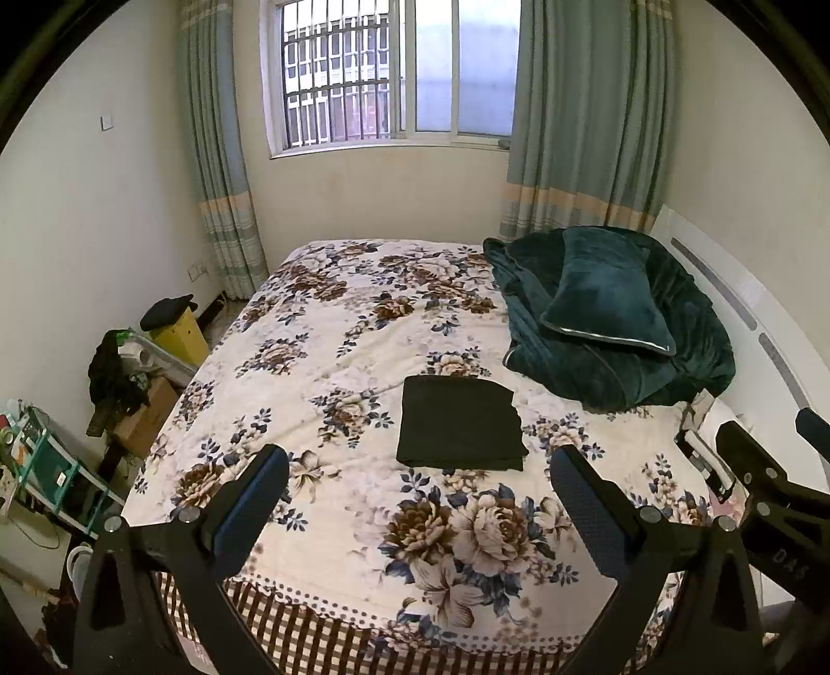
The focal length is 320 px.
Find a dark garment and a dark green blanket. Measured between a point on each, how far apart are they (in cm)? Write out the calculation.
Dark garment: pixel (459, 422), depth ~ 74.7 cm
Dark green blanket: pixel (612, 363), depth ~ 71.0 cm
Difference across the image ~ 42.3 cm
Depth difference = 74.7 - 71.0 = 3.7 cm
Total distance = sqrt(difference across the image**2 + depth difference**2) = sqrt(42.3**2 + 3.7**2) = 42.5 cm
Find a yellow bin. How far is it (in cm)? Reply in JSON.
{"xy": [179, 332], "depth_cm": 119.8}
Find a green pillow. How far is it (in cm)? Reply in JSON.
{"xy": [607, 296], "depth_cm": 74.6}
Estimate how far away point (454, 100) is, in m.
1.205
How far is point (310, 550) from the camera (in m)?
0.501
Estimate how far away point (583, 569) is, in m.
0.466
